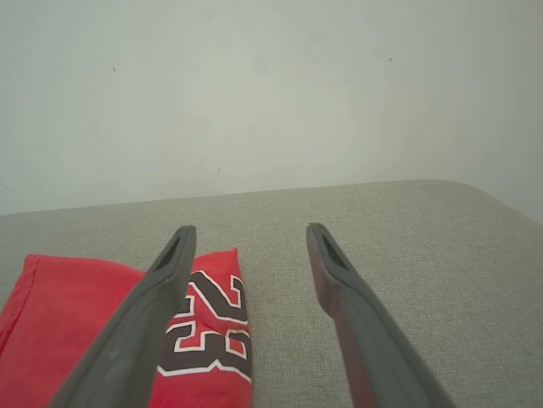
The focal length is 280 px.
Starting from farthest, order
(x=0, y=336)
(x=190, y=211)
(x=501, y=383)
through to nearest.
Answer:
(x=190, y=211) → (x=0, y=336) → (x=501, y=383)

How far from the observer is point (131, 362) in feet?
0.19

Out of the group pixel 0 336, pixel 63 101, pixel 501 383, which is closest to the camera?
pixel 501 383

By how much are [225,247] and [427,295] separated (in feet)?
0.71

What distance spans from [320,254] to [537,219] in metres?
0.92

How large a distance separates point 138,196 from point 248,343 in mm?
613

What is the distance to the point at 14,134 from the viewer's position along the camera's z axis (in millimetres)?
644

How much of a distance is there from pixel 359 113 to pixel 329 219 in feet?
1.14

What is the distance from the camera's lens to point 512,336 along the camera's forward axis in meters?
0.20

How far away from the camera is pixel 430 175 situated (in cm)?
67.4

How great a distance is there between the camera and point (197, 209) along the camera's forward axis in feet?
1.46

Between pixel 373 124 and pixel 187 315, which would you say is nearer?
pixel 187 315

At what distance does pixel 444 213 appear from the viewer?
382 millimetres

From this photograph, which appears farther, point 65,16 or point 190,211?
point 65,16

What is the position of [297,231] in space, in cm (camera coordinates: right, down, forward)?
(3.4, 3.5, 35.3)

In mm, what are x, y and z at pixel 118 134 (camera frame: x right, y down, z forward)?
(-361, -166, 644)

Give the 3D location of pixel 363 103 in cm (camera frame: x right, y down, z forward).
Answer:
(20.0, -21.7, 61.6)

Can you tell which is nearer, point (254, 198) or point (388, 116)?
point (254, 198)

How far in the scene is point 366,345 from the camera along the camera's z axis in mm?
62

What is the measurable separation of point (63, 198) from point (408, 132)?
0.88 metres

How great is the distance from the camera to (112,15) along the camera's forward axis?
55.8 cm

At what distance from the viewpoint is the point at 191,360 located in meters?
0.17

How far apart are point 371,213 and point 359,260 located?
4.45 inches
